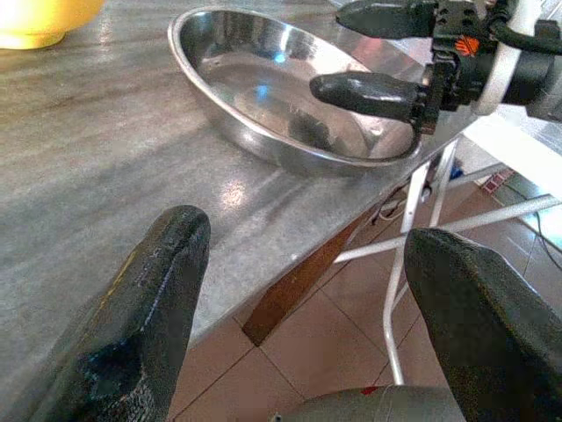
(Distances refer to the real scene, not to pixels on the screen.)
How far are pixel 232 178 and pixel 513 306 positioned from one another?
13.3 cm

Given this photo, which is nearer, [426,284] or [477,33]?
[426,284]

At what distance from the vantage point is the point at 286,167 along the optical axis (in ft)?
0.623

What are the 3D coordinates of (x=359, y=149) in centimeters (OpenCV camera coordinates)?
(5.0, -3.9, 22.9)

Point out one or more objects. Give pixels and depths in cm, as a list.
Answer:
- plate (264, 87): 24.2 cm

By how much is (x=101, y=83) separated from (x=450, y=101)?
193 millimetres

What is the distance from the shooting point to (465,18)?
19.3 centimetres

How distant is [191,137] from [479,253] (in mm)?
145

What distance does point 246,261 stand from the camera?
5.68 inches

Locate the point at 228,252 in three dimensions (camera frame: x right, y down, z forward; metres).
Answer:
(-0.022, 0.017, 0.144)

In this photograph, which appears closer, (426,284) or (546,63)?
(426,284)

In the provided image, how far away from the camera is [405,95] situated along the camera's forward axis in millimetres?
201

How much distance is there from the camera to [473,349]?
69 millimetres

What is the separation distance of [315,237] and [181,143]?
0.081 meters

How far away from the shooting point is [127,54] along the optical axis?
0.209 metres

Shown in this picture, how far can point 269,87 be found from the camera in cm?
24.4

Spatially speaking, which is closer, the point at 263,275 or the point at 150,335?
the point at 150,335

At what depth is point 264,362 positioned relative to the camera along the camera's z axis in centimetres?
86.8
